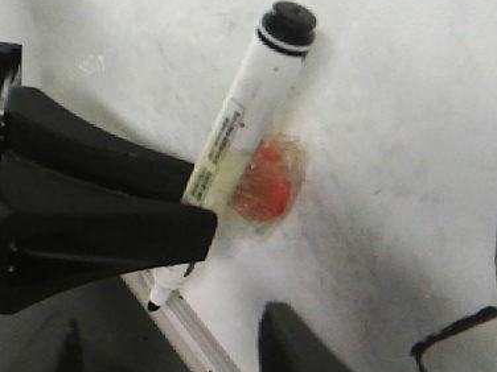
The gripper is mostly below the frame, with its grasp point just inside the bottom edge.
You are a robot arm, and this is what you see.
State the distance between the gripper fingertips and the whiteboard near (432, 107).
10.9 cm
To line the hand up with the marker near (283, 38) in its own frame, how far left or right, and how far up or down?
right by 3.4 cm / up by 4.4 cm
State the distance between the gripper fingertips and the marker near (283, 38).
10.3 cm
